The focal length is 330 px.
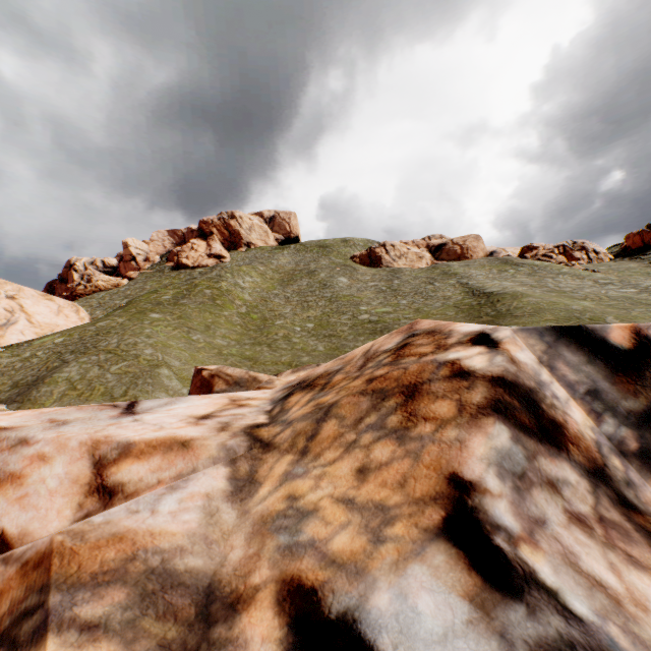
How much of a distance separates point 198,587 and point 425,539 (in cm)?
156

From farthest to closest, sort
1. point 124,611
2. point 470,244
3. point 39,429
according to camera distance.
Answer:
point 470,244 > point 39,429 > point 124,611

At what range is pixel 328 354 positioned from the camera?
25578 millimetres

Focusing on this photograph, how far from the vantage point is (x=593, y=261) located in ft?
167

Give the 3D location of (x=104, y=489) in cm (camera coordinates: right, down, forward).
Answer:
(-219, 162, 322)

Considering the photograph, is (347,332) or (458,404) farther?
(347,332)

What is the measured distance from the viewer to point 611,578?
1790mm

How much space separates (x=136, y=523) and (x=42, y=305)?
3790 cm

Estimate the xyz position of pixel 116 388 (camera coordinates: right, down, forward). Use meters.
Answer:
(-11.35, 3.40, 17.67)

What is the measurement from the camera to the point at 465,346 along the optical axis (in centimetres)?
362

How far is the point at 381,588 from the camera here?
179 centimetres

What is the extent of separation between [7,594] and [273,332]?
1174 inches

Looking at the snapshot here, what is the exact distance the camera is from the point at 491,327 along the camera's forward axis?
12.6 ft

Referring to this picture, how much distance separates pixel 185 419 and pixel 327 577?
111 inches

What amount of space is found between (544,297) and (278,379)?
2477cm

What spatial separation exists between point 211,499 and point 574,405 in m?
3.44

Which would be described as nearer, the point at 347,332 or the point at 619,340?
the point at 619,340

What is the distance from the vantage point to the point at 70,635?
1.84m

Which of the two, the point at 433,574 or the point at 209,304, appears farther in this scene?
the point at 209,304

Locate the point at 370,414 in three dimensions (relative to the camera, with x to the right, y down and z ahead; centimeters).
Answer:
(44, 87, 319)

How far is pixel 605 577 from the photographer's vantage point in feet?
5.86

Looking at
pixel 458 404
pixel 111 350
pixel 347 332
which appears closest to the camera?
pixel 458 404

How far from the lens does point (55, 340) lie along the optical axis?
2542 centimetres
